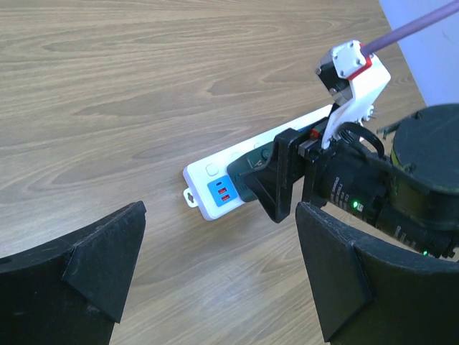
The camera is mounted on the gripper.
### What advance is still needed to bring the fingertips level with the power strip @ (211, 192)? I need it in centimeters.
13.2 centimeters

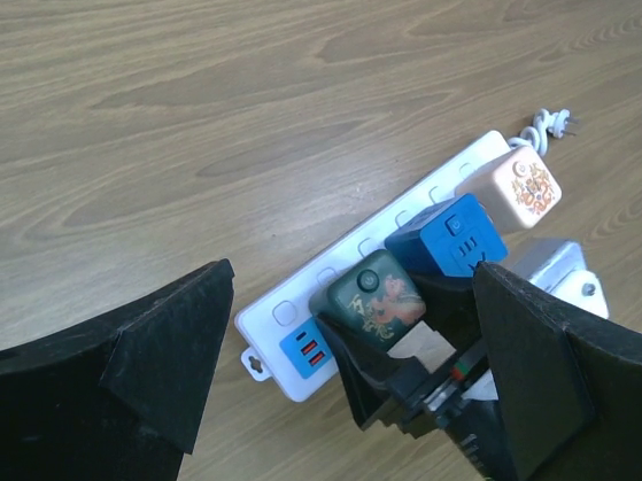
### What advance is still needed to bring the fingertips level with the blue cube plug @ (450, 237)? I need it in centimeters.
11.3 centimeters

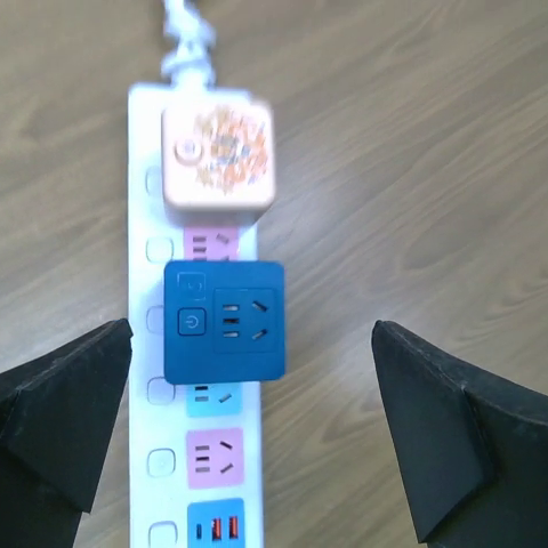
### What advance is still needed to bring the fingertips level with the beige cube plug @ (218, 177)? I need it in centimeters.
9.5 centimeters

